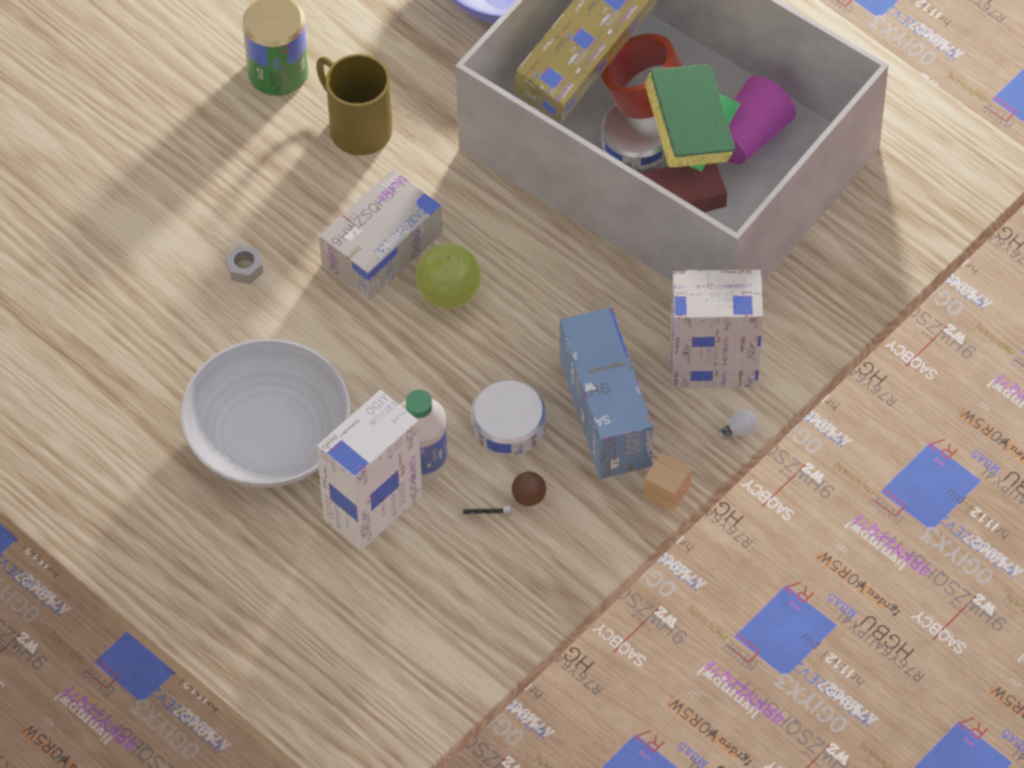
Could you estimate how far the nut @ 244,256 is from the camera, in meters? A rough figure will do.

~5.2 m

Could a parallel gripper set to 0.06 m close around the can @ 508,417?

No

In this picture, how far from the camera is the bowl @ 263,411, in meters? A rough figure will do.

~5.1 m

